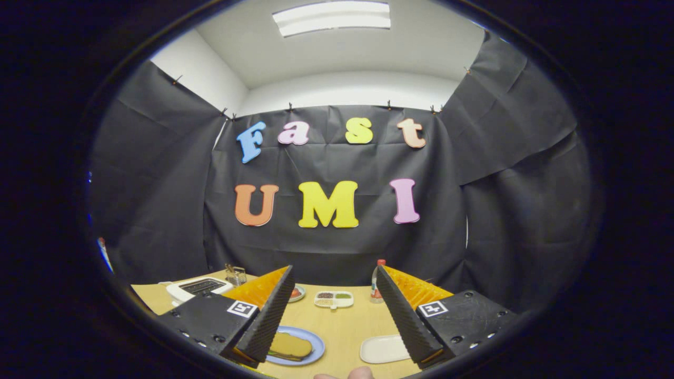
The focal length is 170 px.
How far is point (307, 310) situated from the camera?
0.483 m

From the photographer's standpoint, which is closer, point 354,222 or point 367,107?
point 354,222

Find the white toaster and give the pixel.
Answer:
(197, 287)

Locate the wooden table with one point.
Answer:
[342,326]

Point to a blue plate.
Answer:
(315, 353)

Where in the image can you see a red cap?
(381, 262)

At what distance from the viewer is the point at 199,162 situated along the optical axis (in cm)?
87.2

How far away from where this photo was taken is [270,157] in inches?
43.16

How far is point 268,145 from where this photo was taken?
3.659 ft

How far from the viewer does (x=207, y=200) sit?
0.920 meters

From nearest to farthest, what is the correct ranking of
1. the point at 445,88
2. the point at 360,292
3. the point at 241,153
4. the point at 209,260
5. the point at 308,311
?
1. the point at 308,311
2. the point at 360,292
3. the point at 209,260
4. the point at 241,153
5. the point at 445,88

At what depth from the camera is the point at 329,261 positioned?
90.5 centimetres

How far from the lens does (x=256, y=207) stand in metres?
1.009

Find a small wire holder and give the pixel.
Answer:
(236, 275)

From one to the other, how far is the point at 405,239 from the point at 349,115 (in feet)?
3.518

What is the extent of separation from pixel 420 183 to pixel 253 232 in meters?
1.122

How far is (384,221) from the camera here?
3.154 feet

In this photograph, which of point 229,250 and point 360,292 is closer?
point 360,292

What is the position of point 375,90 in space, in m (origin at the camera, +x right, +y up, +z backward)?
(0.326, 1.145, -1.349)

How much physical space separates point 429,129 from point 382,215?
2.707ft

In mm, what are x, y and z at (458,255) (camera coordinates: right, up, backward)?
(740, -459, -812)

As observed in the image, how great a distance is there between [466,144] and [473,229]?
2.024ft
